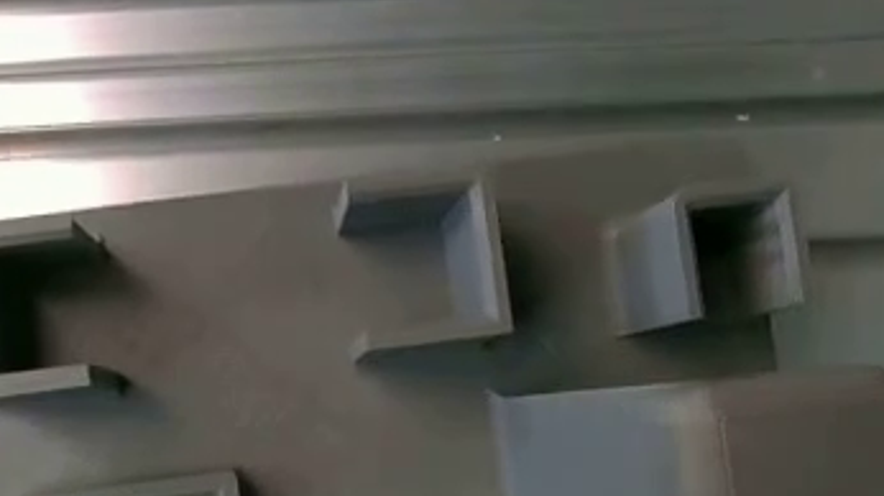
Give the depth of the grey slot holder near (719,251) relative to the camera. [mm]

It's about 250 millimetres away.

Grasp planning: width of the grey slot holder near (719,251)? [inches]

About 1.8 inches across.

